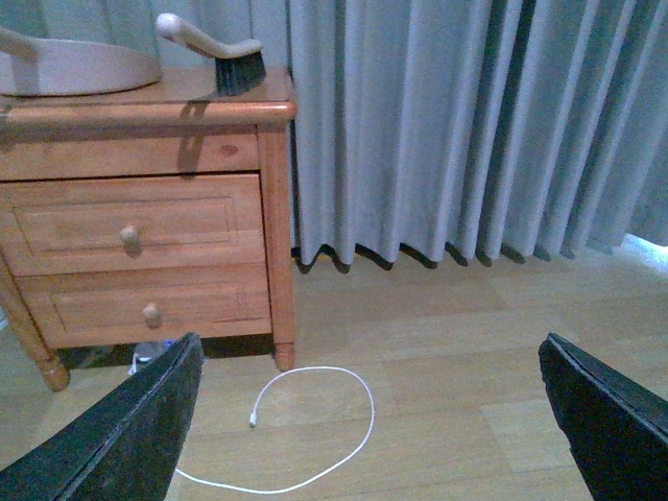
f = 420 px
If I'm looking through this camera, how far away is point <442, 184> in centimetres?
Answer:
~95.4 centimeters
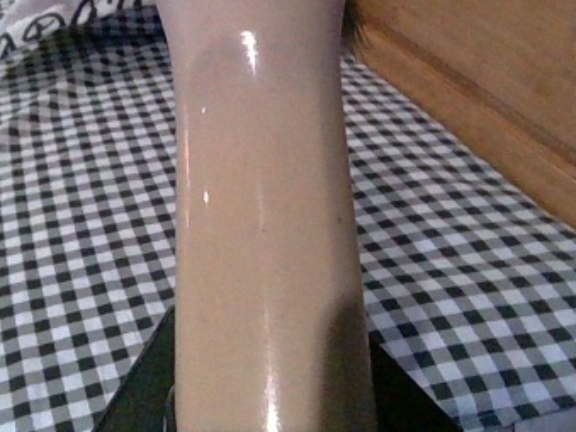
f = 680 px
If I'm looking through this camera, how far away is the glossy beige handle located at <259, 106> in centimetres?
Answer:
~8.7 centimeters
